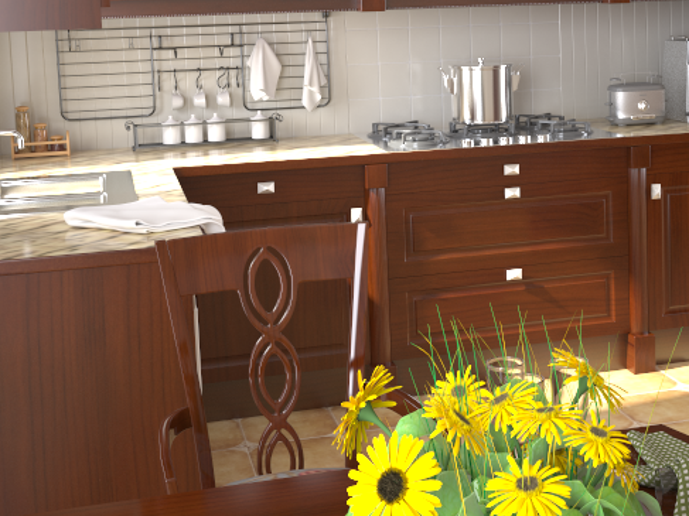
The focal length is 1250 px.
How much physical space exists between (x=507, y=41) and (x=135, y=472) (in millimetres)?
2448

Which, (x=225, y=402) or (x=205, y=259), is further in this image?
(x=225, y=402)

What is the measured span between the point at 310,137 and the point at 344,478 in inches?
118

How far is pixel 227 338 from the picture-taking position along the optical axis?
3965 mm

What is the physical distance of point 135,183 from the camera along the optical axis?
3.50 m

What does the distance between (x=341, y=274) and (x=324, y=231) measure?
0.08 meters

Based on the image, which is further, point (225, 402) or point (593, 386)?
point (225, 402)

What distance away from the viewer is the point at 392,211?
3.98 meters

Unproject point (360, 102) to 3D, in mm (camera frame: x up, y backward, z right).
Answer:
(558, -4485, 54)

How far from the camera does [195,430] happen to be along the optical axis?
6.54ft

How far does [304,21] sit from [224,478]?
164 cm

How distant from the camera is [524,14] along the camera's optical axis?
4537 mm

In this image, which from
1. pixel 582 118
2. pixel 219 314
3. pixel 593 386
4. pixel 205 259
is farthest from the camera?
pixel 582 118

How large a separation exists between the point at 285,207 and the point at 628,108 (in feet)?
4.26

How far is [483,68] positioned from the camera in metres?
4.14

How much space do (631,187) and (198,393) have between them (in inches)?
96.9

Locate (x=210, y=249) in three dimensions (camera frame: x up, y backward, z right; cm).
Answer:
(2, -201, -21)

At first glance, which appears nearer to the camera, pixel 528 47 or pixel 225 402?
pixel 225 402

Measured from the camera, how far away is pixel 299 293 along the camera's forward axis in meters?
3.98

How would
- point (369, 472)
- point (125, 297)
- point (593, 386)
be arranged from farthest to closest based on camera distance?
point (125, 297) → point (593, 386) → point (369, 472)

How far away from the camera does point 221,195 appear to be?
387cm

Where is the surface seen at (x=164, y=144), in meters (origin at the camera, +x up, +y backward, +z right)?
(0.38, -4.27, -0.60)

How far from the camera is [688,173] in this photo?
13.6 feet
